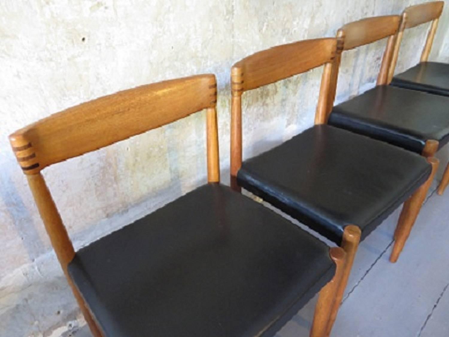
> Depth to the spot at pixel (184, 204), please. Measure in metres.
It's 1.138 m away.
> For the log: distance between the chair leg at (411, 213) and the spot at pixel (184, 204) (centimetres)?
Roughly 71.8 cm in a straight line.
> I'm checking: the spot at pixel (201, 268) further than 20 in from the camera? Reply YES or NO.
YES.
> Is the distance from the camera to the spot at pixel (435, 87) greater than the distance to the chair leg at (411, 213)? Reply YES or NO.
YES.
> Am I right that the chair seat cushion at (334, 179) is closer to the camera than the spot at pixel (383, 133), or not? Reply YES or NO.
YES.
